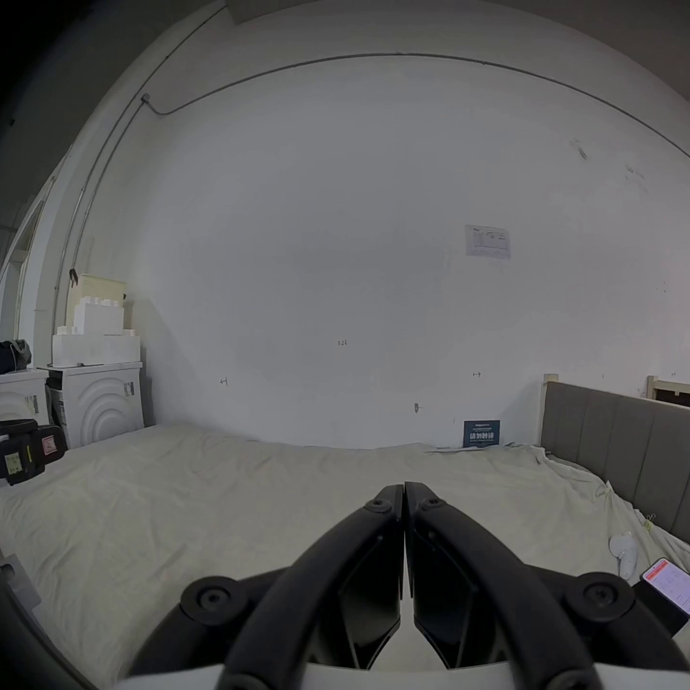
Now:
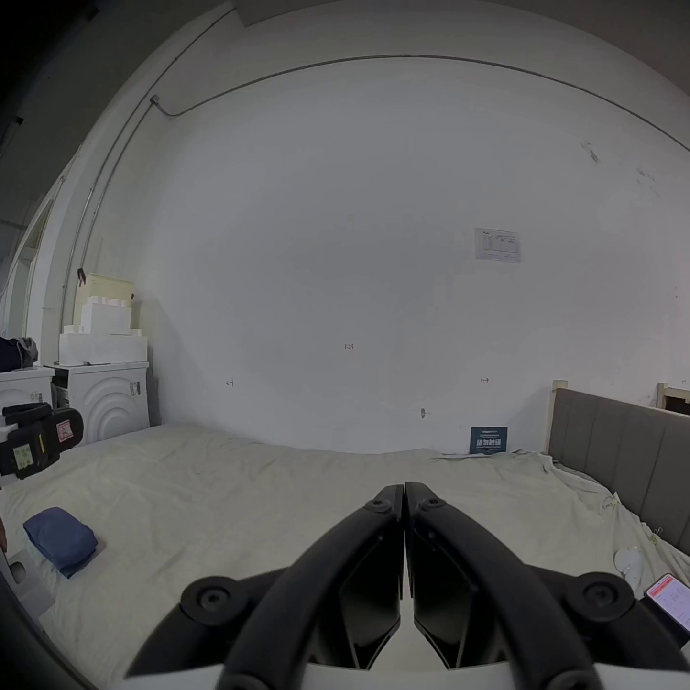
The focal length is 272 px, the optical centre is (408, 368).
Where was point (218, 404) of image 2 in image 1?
[212, 403]
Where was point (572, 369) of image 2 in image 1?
[562, 363]
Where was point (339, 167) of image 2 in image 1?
[331, 165]
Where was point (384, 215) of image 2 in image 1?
[376, 213]
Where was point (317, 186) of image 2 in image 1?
[309, 184]
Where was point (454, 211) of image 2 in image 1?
[446, 208]
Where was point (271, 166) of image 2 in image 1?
[263, 164]
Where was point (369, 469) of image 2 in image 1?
[365, 464]
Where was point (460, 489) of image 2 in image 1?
[455, 481]
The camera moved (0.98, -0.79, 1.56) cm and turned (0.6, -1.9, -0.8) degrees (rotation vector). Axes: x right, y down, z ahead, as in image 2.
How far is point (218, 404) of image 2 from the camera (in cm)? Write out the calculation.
Match in image 1: (212, 403)
Lens distortion: too large to triangulate
Depth by eye ≈ 120.7 cm
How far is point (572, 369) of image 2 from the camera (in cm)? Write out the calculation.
Match in image 1: (562, 363)
Lens distortion: too large to triangulate
Depth by eye ≈ 118.7 cm
